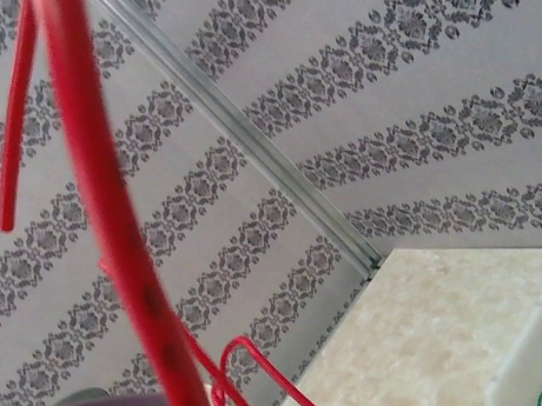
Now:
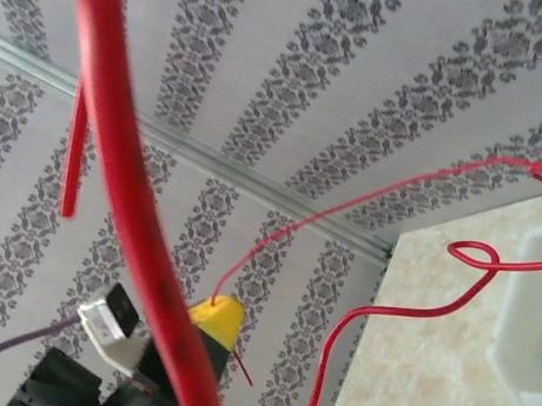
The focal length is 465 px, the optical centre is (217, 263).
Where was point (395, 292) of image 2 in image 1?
[376, 304]
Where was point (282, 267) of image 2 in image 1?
[268, 249]
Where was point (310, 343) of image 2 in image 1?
[275, 332]
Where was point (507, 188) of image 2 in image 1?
[526, 232]
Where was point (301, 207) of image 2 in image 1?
[304, 194]
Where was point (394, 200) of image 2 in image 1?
[404, 213]
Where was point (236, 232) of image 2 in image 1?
[233, 200]
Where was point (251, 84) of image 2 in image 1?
[309, 46]
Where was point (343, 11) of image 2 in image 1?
out of view
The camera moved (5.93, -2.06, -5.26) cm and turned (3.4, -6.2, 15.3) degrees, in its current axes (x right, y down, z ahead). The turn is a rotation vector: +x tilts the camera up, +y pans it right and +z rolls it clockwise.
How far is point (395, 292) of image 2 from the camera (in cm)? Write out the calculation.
Same point in image 1: (376, 304)
Lens distortion: small
With the camera's turn undone = (376, 304) rotated by (-3.4, 6.2, -15.3) degrees = (444, 282)
Parallax in x = 444 - 395 = 49 px
Pixels from centre = 444 - 217 = 227 px
Depth = (focal length * move right - pixels from centre * move ahead) / parallax = (465 * 5.93 - 227 * (-5.26)) / 49 = (2757.45 - (-1194.02)) / 49 = 3951.47 / 49 = 80.6 cm
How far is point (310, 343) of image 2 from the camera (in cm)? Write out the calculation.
Same point in image 1: (275, 332)
Lens distortion: small
With the camera's turn undone = (275, 332) rotated by (-3.4, 6.2, -15.3) degrees = (348, 337)
Parallax in x = 348 - 310 = 38 px
Pixels from centre = 348 - 217 = 131 px
Depth = (focal length * move right - pixels from centre * move ahead) / parallax = (465 * 5.93 - 131 * (-5.26)) / 38 = (2757.45 - (-689.06)) / 38 = 3446.51 / 38 = 90.7 cm
